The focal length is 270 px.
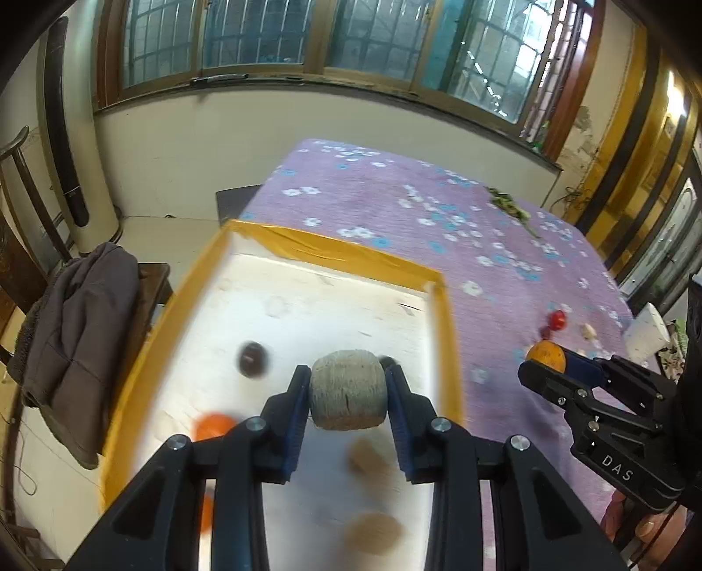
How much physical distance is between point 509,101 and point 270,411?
1.67 meters

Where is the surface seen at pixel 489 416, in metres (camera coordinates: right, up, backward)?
(0.137, -0.109, -0.216)

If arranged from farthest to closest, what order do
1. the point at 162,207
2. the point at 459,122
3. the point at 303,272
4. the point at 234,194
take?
the point at 162,207 > the point at 459,122 > the point at 234,194 > the point at 303,272

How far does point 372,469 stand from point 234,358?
0.14 m

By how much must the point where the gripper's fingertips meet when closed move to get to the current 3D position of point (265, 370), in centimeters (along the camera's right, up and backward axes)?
(-6.4, -1.9, -7.4)

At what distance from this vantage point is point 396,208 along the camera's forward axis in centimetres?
41.3

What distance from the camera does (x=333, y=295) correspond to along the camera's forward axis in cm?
26.7

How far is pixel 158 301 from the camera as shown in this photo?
1.815 feet

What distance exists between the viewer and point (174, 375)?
7.00 inches

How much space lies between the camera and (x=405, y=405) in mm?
84

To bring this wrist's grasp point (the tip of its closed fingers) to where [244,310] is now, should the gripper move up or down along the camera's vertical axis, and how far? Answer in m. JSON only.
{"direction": "up", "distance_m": 0.028}

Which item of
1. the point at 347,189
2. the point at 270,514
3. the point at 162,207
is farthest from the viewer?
the point at 162,207

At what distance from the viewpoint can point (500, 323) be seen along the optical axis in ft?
0.96

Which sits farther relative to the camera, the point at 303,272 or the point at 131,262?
the point at 131,262

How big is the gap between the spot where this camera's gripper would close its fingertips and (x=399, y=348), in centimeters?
12.6

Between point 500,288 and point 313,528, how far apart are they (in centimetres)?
35.9

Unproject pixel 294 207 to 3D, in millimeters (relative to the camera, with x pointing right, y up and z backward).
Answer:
(-73, 133, -358)

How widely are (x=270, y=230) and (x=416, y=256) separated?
0.618ft

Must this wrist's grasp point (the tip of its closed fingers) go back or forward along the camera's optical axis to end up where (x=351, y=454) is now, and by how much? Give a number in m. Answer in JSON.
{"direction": "forward", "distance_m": 0.046}

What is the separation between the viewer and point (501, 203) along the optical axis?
20.53 inches

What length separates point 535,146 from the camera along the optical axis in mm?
1007

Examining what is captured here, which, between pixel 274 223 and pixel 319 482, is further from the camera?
pixel 274 223

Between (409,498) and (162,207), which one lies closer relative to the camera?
(409,498)

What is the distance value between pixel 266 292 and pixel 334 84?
1132 millimetres

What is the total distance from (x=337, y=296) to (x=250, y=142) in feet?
4.02

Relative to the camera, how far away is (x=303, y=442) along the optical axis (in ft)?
0.58

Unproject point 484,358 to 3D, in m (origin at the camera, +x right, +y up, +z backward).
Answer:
(0.148, -0.059, -0.258)
